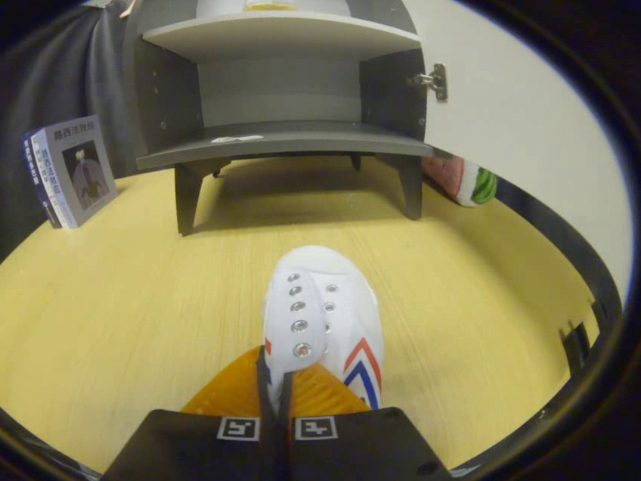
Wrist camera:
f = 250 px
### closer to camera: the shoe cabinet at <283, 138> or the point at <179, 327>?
the point at <179, 327>

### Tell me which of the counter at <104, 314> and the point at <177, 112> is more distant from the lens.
the point at <177, 112>

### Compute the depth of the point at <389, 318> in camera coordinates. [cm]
approx. 20.9 cm

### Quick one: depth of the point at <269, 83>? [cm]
approx. 40.2 cm

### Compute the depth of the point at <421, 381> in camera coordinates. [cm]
approx. 15.4 cm

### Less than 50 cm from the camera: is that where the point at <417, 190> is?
yes

